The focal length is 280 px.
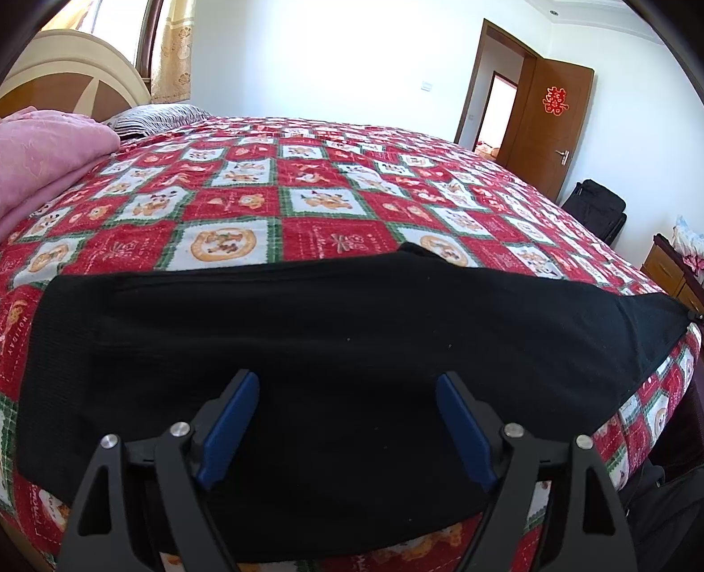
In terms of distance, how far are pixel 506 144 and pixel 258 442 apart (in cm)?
348.5

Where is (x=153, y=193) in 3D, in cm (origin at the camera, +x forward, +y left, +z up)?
(25.2, 23.7, 11.6)

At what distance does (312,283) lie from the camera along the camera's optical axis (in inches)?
6.12

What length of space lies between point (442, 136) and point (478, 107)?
7.428 feet

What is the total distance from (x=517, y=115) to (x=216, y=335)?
346.5 centimetres

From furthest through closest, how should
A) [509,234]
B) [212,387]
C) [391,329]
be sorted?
[509,234]
[391,329]
[212,387]

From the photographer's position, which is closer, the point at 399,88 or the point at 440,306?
the point at 440,306

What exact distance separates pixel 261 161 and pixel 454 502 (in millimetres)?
470

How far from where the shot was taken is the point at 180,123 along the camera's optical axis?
0.825 m

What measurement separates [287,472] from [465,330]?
125mm

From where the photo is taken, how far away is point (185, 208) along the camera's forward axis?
8.96 inches

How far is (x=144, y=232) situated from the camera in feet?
0.614

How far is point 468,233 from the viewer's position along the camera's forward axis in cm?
32.3

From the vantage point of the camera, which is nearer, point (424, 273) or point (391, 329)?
point (391, 329)

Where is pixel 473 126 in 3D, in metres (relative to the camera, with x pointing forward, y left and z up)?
(3.656, -2.012, 2.673)

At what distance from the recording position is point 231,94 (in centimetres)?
162.3

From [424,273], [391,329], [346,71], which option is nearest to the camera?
[391,329]

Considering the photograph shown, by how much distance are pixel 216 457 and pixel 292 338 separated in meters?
0.072

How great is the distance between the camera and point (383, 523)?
7.3 cm

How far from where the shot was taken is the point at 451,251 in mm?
254

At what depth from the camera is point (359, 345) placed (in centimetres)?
13.0

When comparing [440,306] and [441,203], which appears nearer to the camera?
[440,306]

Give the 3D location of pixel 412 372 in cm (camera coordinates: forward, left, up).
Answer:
(12.2, -2.9, -4.1)
